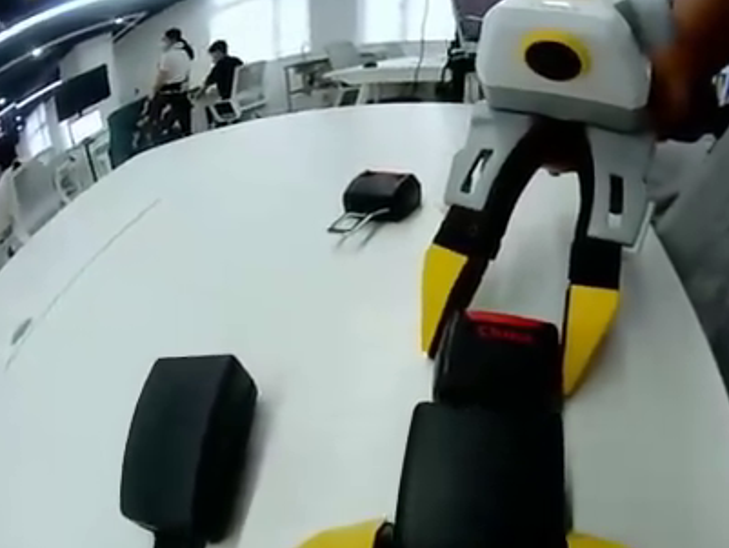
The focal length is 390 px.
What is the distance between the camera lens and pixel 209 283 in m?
0.265

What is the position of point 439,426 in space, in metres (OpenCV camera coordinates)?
(0.022, 0.046, 0.108)

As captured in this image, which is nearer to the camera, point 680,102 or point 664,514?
point 664,514

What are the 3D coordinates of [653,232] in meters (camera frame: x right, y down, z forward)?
(0.229, -0.046, 0.249)

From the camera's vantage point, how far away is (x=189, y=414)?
136 millimetres

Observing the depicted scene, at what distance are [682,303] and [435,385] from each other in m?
0.174

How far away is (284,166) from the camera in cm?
46.0

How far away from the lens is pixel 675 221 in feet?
0.774

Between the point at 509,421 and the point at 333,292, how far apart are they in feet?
0.473

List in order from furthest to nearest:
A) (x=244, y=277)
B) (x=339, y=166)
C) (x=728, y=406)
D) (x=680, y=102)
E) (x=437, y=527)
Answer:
(x=339, y=166) > (x=244, y=277) > (x=680, y=102) > (x=728, y=406) > (x=437, y=527)

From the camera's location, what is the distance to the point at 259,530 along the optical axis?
4.66 inches

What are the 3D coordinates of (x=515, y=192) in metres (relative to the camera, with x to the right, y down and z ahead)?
(0.074, -0.044, 0.184)

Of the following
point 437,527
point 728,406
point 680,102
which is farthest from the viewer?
point 680,102

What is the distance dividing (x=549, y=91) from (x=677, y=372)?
15.0cm

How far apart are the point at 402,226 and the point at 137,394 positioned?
211 mm

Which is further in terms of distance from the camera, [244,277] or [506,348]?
[244,277]

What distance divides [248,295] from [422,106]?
0.592 m

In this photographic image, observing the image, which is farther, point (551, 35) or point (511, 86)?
point (511, 86)

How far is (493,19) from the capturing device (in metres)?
0.132

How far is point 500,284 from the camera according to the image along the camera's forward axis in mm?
212

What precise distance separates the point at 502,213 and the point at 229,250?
0.700 ft

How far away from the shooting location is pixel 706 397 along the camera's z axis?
12.2 centimetres

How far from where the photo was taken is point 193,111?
3306mm
